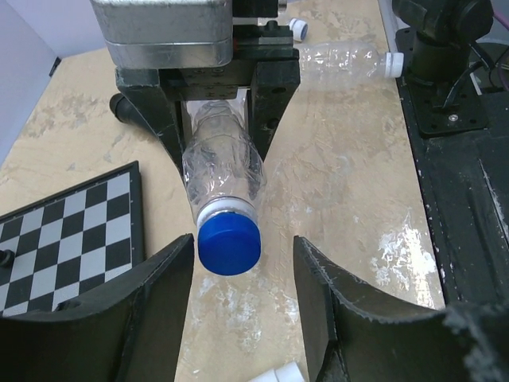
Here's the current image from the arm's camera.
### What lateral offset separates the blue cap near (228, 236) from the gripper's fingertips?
I need to move sideways to line up with the blue cap near (228, 236), and the move is 0.5 cm left.

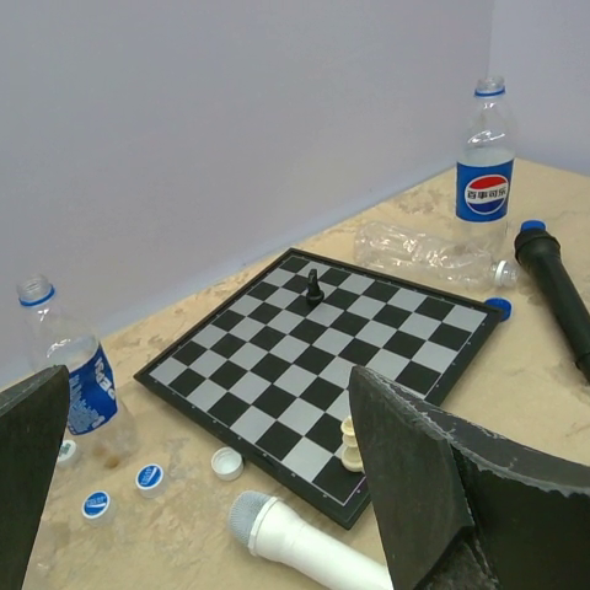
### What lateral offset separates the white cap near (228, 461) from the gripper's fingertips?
I need to move sideways to line up with the white cap near (228, 461), and the move is 0.3 cm right.

